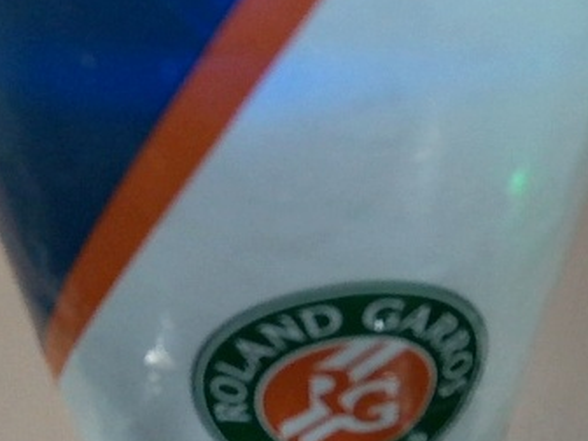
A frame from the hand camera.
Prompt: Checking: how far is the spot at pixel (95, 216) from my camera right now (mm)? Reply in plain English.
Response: From the lens, the spot at pixel (95, 216) is about 66 mm away.

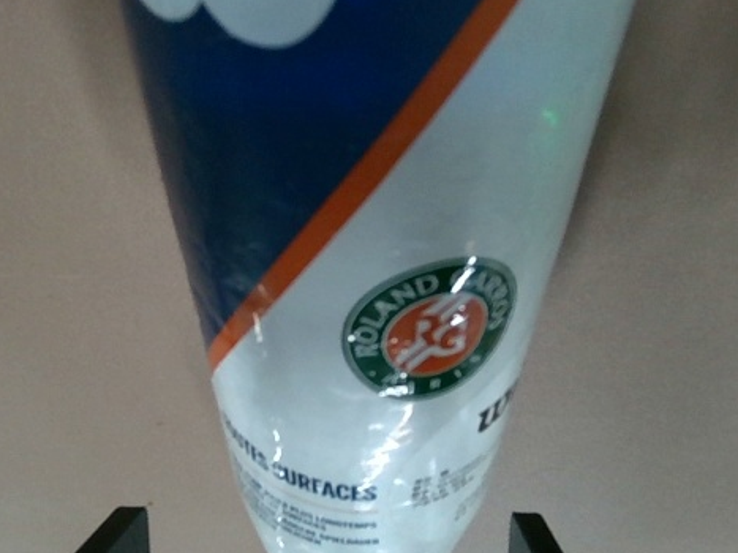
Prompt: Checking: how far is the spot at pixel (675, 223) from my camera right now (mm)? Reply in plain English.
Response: From the lens, the spot at pixel (675, 223) is about 160 mm away.

